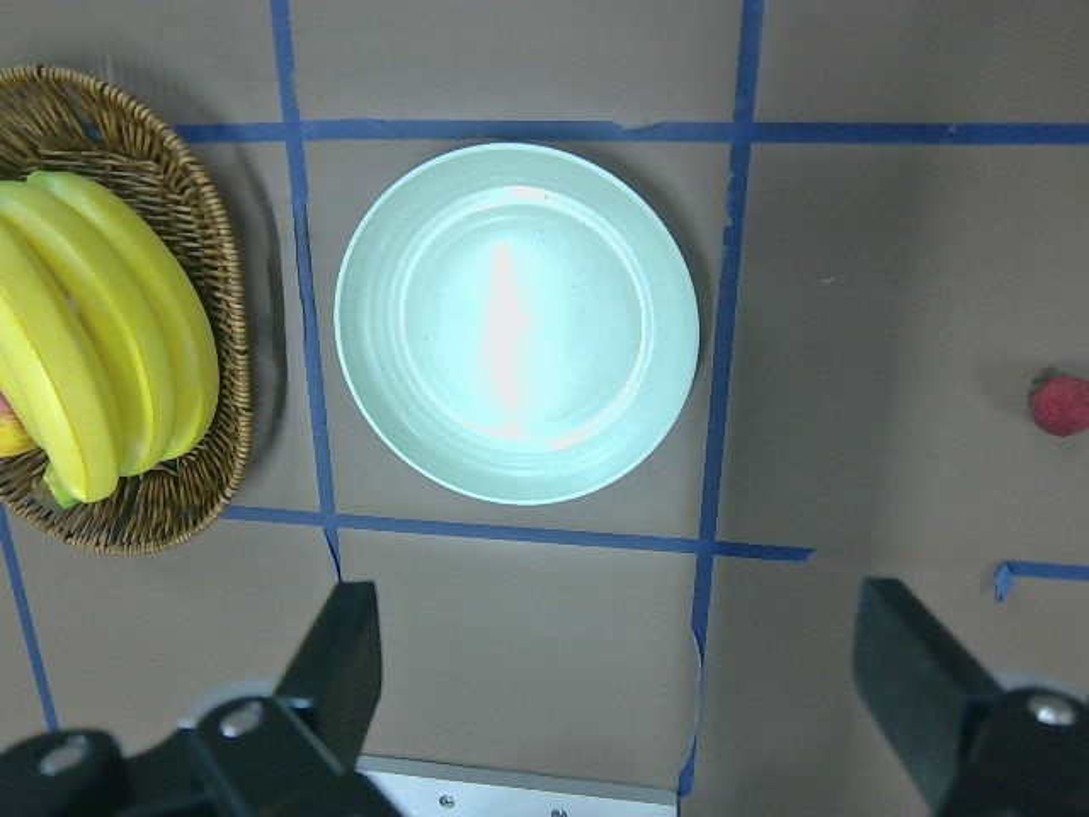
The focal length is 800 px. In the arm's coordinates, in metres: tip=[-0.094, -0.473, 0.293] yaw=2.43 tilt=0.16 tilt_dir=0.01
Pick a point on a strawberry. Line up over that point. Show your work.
Strawberry: pixel (1057, 395)
Spot straight below the gripper: (653, 317)
Gap right in the picture ≈ 0.203 m
Gap up in the picture ≈ -0.038 m
Picture right, in the arm's axes = (cos(yaw), sin(yaw)) = (cos(2.43), sin(2.43)) = (-0.757, 0.653)
Picture up, in the arm's axes = (-sin(yaw), cos(yaw)) = (-0.653, -0.757)
Move = gap right × picture right + gap up × picture up = 0.203 × (-0.757, 0.653) + (-0.038) × (-0.653, -0.757) = (-0.129, 0.161) m
New position = tip + move = (-0.094, -0.473) + (-0.129, 0.161) = (-0.223, -0.312) m
Length of the move = √((-0.129)² + 0.161²) = 0.206 m
Already lined up (within 0.02 m)? 0.206 ≥ 0.02, so no
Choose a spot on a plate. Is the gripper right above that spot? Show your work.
Plate: pixel (516, 319)
Spot straight below the gripper: (653, 317)
Gap right in the picture ≈ -0.076 m
Gap up in the picture ≈ -0.002 m
Picture right, in the arm's axes = (cos(yaw), sin(yaw)) = (cos(2.43), sin(2.43)) = (-0.757, 0.653)
Picture up, in the arm's axes = (-sin(yaw), cos(yaw)) = (-0.653, -0.757)
Move = gap right × picture right + gap up × picture up = -0.076 × (-0.757, 0.653) + (-0.002) × (-0.653, -0.757) = (0.059, -0.048) m
New position = tip + move = (-0.094, -0.473) + (0.059, -0.048) = (-0.035, -0.521) m
Length of the move = √(0.059² + (-0.048)²) = 0.076 m
Lined up (within 0.02 m)? 0.076 ≥ 0.02, so no
